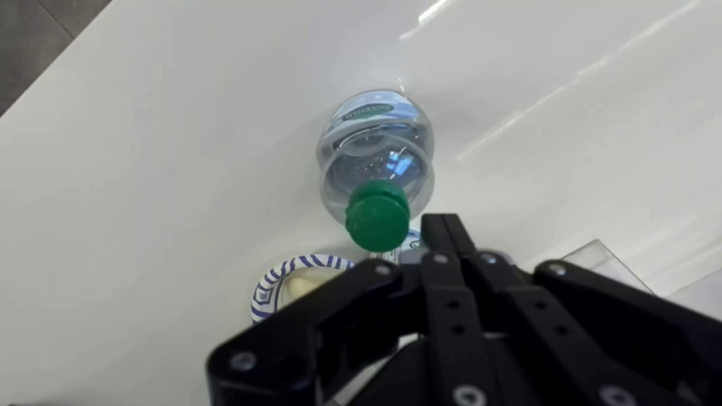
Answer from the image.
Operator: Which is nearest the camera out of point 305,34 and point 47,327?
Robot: point 305,34
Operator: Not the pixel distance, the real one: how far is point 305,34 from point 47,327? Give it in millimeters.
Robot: 455
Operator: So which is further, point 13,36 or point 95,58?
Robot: point 13,36
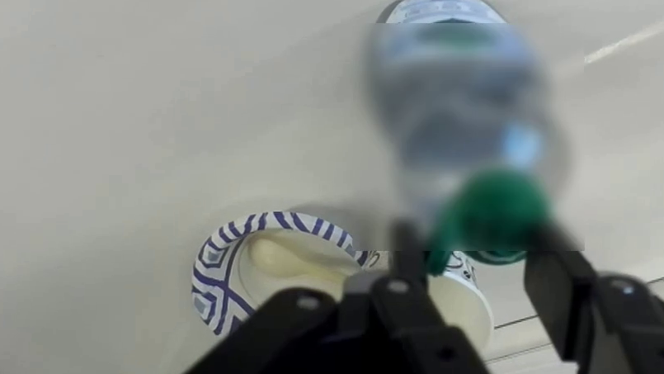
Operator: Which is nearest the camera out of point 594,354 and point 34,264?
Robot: point 594,354
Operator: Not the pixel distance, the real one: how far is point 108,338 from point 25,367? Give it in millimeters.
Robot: 102
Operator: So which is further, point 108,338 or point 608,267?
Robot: point 108,338
